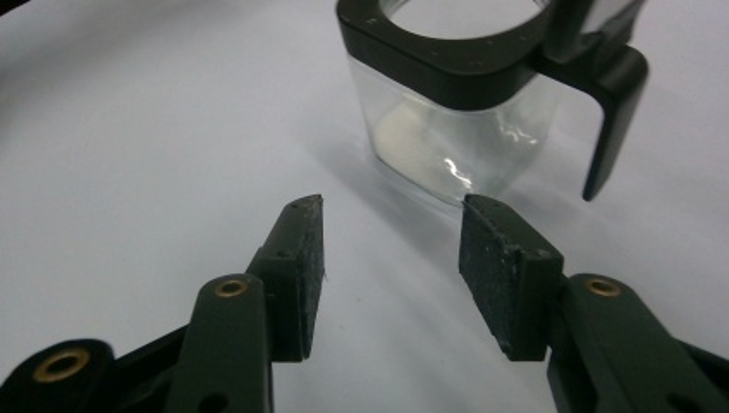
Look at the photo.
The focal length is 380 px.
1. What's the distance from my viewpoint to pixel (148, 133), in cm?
24.8cm, roughly.
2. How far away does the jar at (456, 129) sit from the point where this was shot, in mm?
Close to 200mm.
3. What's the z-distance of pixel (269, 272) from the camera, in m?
Estimated at 0.072m.
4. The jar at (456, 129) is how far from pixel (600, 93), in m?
That's roughly 0.097m.
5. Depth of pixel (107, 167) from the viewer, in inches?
Pixel (107, 167) sits about 9.4in away.
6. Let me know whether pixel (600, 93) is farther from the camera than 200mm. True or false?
False.
